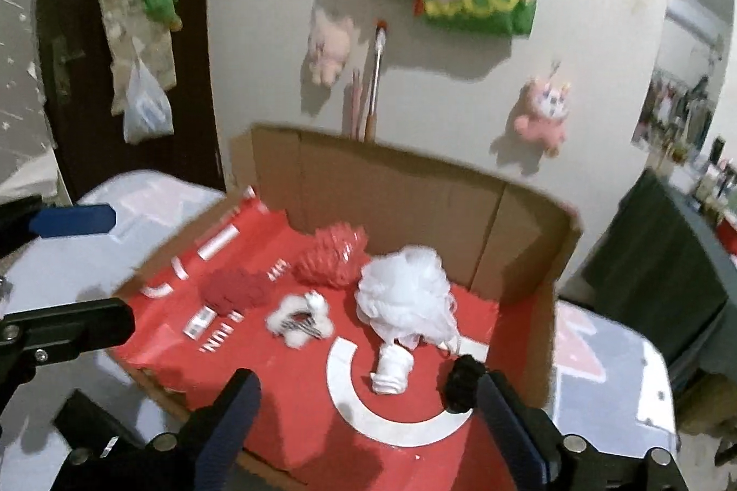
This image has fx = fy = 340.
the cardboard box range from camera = 11.1 inches.
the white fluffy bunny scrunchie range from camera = 12.2 inches.
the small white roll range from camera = 10.3 inches.
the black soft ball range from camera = 10.0 inches.
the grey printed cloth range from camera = 11.4 inches.
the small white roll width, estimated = 1.1 inches.
